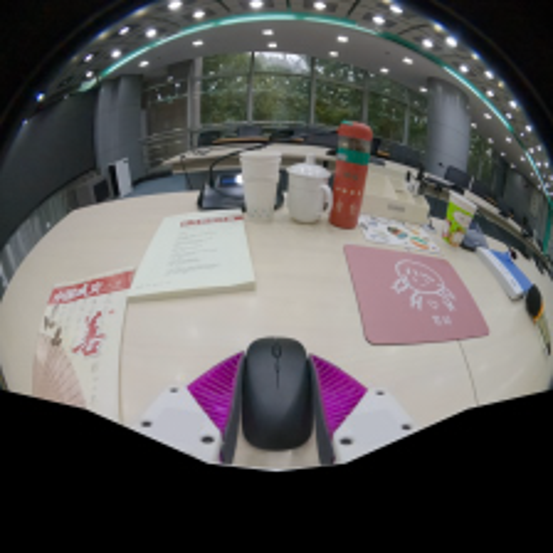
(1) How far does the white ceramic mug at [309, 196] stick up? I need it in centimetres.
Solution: 11.5
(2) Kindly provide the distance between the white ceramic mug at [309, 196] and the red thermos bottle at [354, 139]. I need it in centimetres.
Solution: 14.4
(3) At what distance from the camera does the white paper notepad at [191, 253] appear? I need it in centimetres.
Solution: 32.5
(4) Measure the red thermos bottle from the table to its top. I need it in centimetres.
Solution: 21.2
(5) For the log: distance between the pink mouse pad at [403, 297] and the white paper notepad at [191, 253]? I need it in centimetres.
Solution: 33.1
